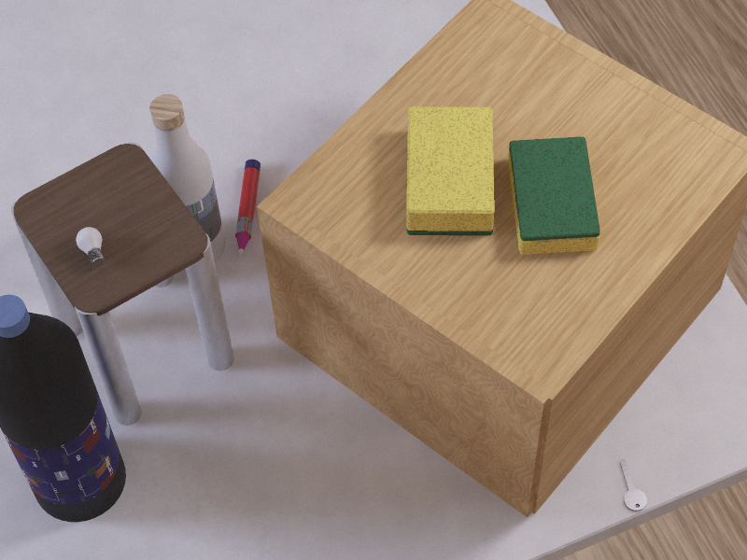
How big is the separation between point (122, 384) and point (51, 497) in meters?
0.121

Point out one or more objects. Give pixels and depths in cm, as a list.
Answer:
- sponge (553, 195): 133.4 cm
- marker (247, 203): 163.0 cm

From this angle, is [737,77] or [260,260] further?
[737,77]

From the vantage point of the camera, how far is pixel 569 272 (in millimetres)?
1325

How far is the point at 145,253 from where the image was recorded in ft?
4.487

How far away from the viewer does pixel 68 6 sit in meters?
1.804

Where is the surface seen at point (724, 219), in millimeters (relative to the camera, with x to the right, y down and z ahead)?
(316, -54, 1409)

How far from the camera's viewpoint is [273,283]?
1.469 meters

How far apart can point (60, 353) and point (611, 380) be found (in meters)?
0.486

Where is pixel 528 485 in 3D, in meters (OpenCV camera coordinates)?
(0.138, 0.184, 1.399)

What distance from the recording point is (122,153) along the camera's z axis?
142.6 cm

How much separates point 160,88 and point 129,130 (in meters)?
0.065

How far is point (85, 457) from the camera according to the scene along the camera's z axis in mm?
1370

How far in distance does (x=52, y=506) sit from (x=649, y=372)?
58.2 centimetres

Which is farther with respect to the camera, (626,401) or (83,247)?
(626,401)

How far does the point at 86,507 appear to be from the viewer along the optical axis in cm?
144.0

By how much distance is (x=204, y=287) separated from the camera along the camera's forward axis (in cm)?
141.3
